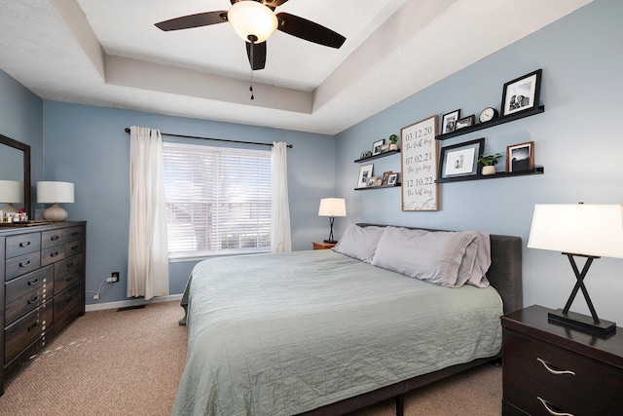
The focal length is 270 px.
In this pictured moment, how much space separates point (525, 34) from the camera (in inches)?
78.2

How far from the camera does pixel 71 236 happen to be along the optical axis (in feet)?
9.47

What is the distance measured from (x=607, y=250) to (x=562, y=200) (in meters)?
0.73

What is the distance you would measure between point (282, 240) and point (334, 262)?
1.55 m

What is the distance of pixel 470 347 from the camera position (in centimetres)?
170

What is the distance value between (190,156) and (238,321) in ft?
10.2

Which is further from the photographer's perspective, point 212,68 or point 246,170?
point 246,170

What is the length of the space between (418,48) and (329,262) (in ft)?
6.58

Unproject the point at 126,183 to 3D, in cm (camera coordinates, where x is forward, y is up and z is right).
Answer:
(349, 31, -236)

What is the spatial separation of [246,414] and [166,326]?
2129 millimetres

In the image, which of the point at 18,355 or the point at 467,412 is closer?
the point at 467,412

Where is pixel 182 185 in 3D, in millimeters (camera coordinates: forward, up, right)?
(3760, 307, -1771)

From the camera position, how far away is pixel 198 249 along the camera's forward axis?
152 inches

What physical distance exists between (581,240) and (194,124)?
4.04 m

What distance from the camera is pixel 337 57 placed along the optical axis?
2812 millimetres

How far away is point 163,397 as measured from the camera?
69.8 inches

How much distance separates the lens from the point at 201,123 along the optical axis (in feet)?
12.6

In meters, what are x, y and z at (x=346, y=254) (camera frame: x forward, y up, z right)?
(3.12, -0.53, 0.39)

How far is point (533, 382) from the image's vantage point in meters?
1.38

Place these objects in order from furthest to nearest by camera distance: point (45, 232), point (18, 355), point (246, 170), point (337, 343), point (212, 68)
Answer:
point (246, 170)
point (212, 68)
point (45, 232)
point (18, 355)
point (337, 343)

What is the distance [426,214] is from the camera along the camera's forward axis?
2.87m

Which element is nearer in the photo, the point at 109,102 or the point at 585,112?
the point at 585,112

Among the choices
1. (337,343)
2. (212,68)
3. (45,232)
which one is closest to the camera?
(337,343)
